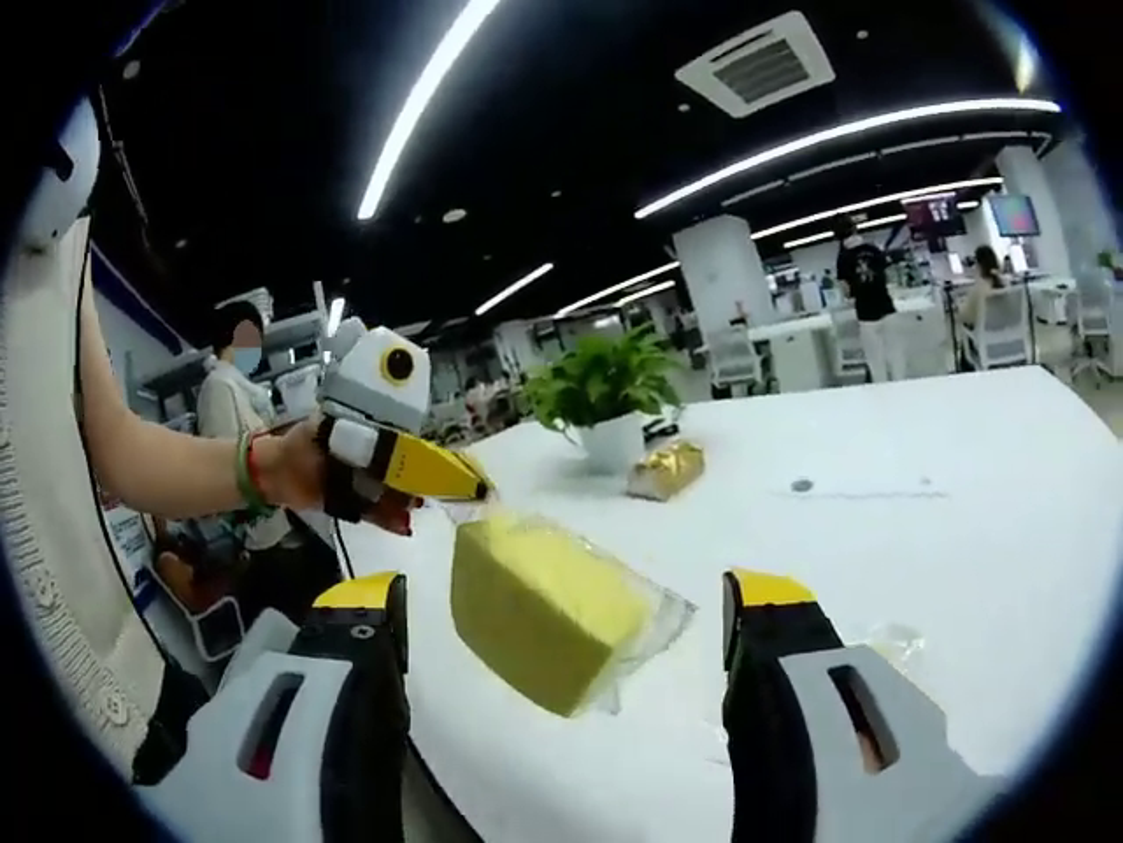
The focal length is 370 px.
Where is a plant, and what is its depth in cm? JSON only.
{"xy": [609, 378], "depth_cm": 78.6}
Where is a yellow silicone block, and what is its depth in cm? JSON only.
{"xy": [544, 610], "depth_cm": 11.4}
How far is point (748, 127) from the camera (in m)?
2.256
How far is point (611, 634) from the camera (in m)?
0.101
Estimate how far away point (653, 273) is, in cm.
512.8
